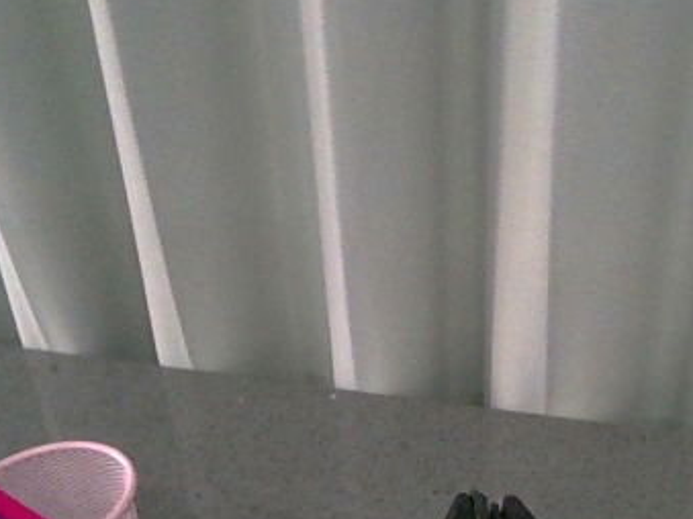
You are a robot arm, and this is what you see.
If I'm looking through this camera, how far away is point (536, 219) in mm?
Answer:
about 554mm
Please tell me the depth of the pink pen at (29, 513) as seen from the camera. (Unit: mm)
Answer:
about 428mm
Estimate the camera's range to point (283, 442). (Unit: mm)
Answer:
about 614mm
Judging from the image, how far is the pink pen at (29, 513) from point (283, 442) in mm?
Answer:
about 221mm
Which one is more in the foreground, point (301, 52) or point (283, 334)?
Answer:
point (301, 52)
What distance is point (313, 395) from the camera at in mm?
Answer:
about 672mm
